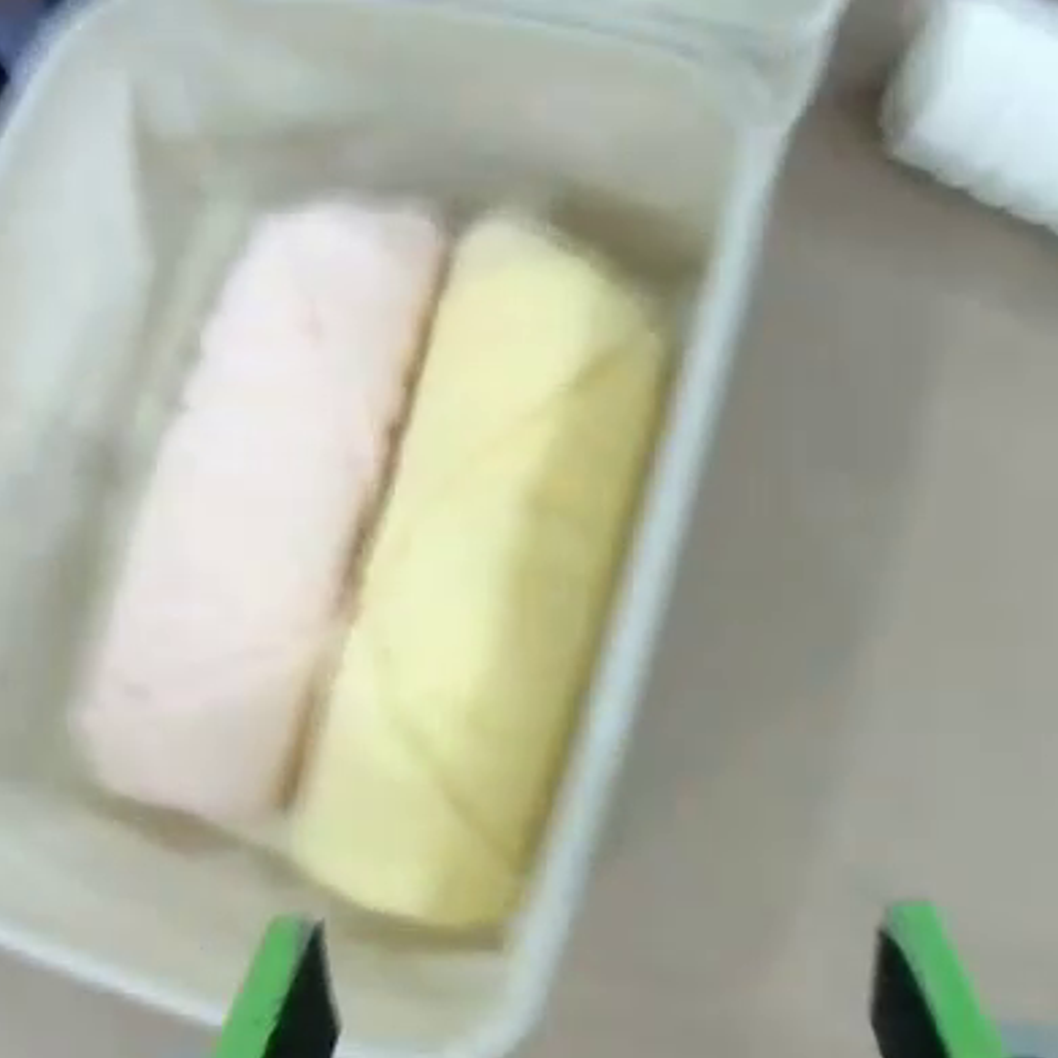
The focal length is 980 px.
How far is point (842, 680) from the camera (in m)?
0.375
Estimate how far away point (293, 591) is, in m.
0.308
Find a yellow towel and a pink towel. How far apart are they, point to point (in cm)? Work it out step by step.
Yellow towel: at (485, 593), depth ≈ 29.6 cm
Pink towel: at (255, 512), depth ≈ 30.3 cm
Offset across the image ≈ 8.2 cm
Depth offset = 30.3 - 29.6 = 0.7 cm
Distance = √(offset across the image² + depth offset²) = √(8.2² + 0.7²) = 8.2 cm
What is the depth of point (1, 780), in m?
0.309
